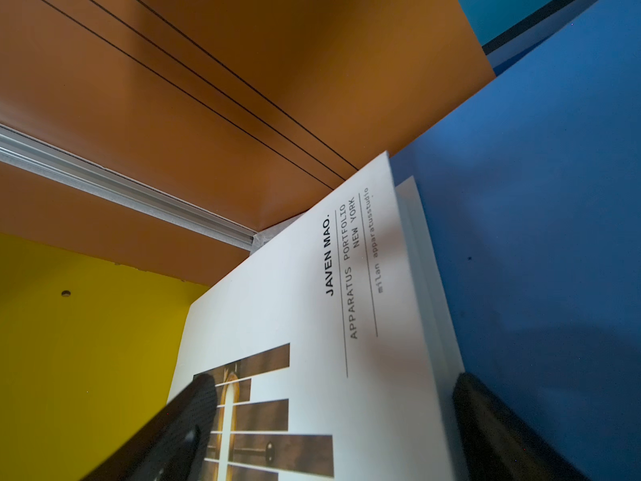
On the horizontal axis of the image, the blue board seen at (571,174) is positioned relative to the gripper on the right.
Gripper direction (vertical, image) to get away from the blue board seen at (571,174): down.
Sliding the blue board seen at (571,174) over to the white book seen at (319,333) would move it in the image in this vertical direction: down.
Which way the white book seen at (319,333) moves to reach the blue board seen at (571,174), left or right in the image: right.
